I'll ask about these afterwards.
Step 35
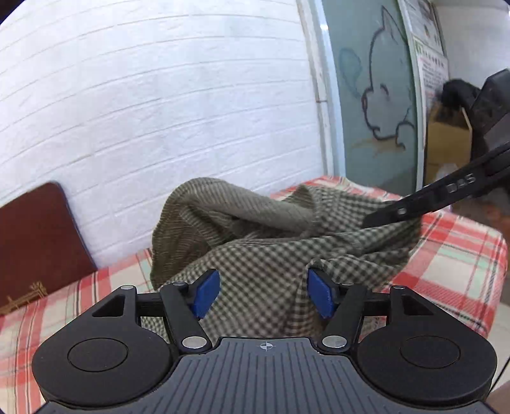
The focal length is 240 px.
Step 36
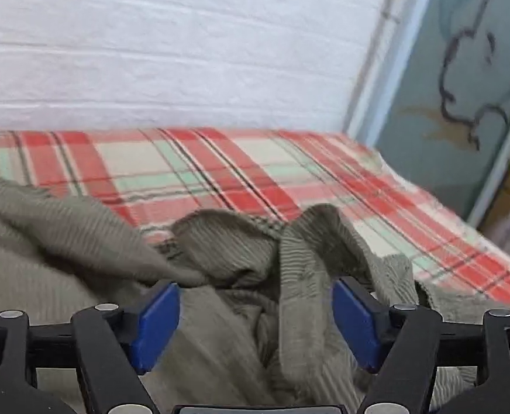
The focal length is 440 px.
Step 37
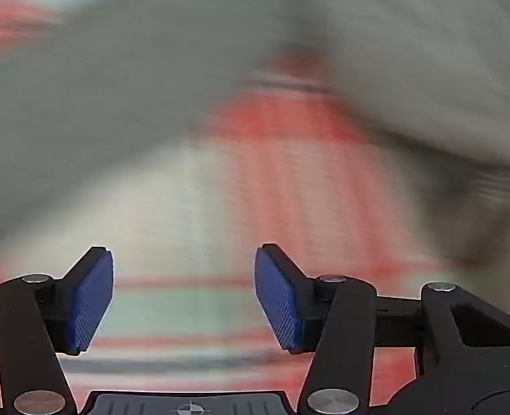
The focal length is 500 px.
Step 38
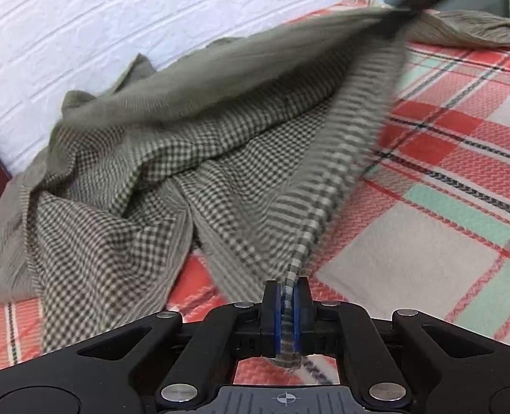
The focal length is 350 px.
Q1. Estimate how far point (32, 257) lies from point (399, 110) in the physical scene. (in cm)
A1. 36.3

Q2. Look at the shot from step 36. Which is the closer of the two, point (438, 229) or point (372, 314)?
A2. point (372, 314)

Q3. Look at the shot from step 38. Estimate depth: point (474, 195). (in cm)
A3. 20.8

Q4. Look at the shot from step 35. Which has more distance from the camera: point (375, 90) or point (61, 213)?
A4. point (375, 90)

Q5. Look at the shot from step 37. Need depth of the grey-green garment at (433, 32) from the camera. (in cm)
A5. 34.5

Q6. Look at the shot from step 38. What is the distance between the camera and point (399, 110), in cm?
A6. 30.7

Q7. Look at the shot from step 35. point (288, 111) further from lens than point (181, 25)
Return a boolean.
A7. true

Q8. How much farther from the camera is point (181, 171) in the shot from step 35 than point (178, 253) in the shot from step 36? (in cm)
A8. 22.0

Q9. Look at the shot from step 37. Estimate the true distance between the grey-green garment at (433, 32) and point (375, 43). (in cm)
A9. 6.5

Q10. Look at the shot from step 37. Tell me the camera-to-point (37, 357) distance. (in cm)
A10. 7.1

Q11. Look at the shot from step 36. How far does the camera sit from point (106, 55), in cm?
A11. 53.3

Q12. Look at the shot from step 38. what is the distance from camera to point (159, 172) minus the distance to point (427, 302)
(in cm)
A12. 12.7

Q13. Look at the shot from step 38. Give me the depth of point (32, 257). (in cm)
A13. 26.4

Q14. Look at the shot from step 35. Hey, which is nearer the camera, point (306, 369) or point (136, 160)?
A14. point (306, 369)

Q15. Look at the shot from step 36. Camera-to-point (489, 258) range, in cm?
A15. 52.8

